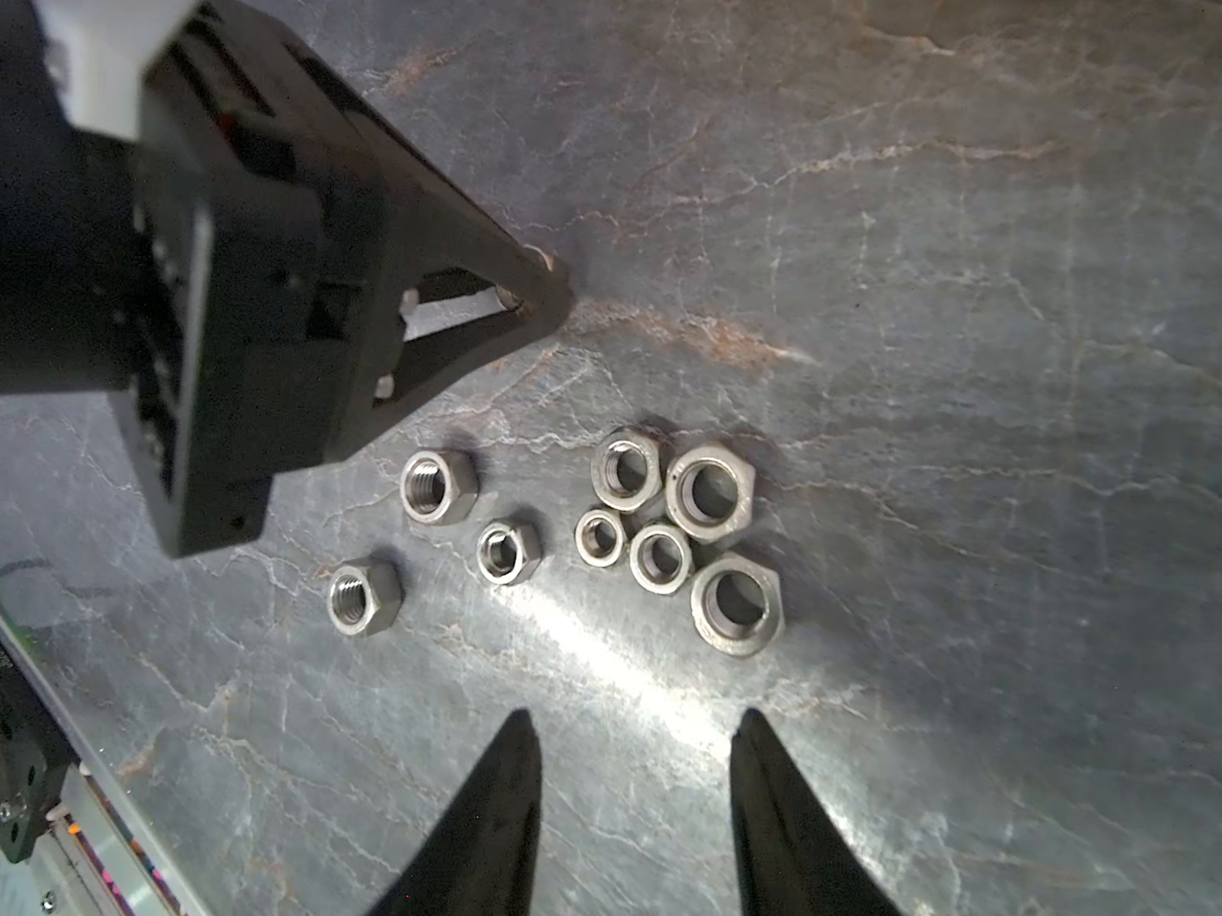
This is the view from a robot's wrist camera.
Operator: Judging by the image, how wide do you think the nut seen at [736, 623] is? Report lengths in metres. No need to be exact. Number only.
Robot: 0.02
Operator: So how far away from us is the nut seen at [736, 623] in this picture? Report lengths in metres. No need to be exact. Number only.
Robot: 0.14
